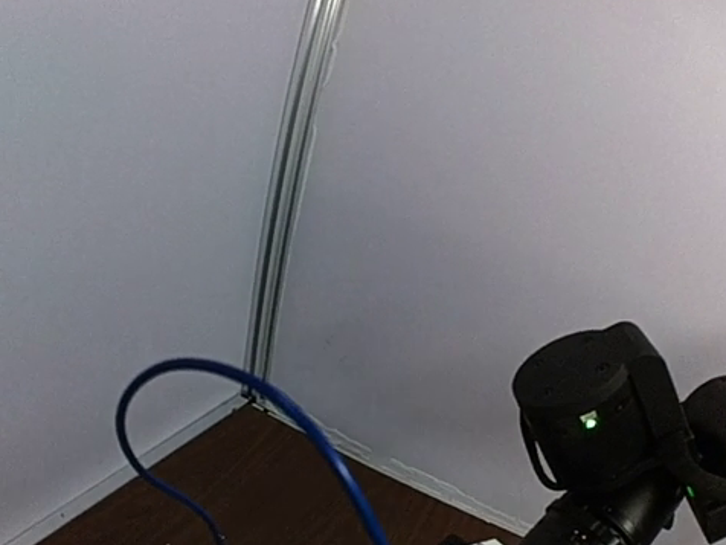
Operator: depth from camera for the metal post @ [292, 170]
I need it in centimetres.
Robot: 66.0cm.
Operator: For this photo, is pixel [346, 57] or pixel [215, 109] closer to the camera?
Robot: Pixel [215, 109].
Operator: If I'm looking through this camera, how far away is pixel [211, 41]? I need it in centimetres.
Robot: 48.4cm.
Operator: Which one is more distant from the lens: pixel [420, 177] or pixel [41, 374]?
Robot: Pixel [420, 177].
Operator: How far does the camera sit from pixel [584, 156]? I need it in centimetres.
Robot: 51.0cm.
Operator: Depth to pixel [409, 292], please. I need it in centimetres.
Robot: 63.6cm.
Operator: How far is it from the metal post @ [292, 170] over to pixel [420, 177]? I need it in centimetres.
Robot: 17.2cm.
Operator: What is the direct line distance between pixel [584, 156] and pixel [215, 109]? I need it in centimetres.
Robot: 40.1cm.
